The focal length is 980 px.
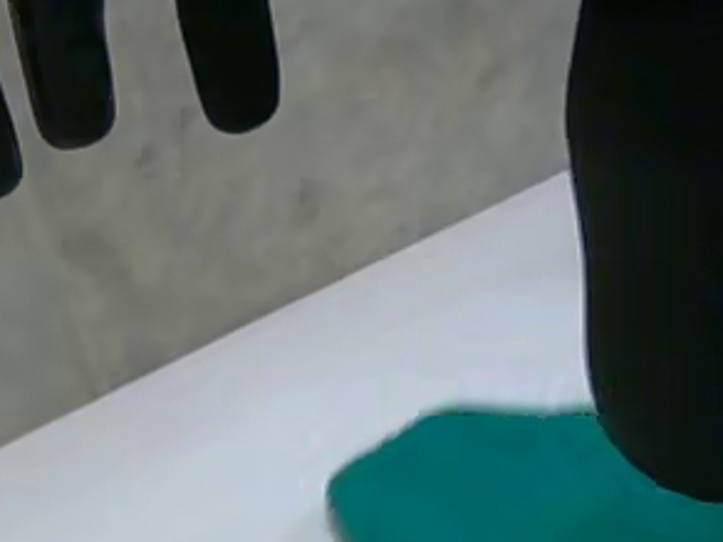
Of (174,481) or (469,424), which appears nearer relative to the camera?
(469,424)

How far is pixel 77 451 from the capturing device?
607 millimetres

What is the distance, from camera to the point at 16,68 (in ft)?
2.21

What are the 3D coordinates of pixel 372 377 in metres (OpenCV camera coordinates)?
(0.006, 0.062, 0.563)

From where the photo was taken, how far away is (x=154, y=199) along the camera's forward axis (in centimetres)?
73.1

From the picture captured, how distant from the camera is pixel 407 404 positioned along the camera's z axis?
50.7 cm

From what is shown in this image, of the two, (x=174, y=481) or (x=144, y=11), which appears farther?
(x=144, y=11)

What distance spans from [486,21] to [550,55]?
7.5 centimetres

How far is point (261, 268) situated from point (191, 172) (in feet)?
0.31

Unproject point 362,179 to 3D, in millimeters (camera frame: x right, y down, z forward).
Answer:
(-1, -74, 821)

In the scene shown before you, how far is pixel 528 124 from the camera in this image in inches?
35.61

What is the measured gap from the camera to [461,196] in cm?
87.3

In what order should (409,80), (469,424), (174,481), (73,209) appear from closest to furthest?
(469,424) < (174,481) < (73,209) < (409,80)

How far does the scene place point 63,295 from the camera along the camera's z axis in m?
0.70

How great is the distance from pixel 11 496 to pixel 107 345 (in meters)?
0.17

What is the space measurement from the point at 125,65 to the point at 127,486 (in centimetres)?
33.3

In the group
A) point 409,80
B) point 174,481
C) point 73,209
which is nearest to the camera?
point 174,481

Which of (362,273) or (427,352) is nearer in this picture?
(427,352)

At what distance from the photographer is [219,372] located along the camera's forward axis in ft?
2.22

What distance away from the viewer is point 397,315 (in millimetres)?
667

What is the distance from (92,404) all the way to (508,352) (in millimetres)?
327

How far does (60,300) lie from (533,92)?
457mm

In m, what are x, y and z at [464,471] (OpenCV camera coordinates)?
(0.039, 0.078, 0.379)
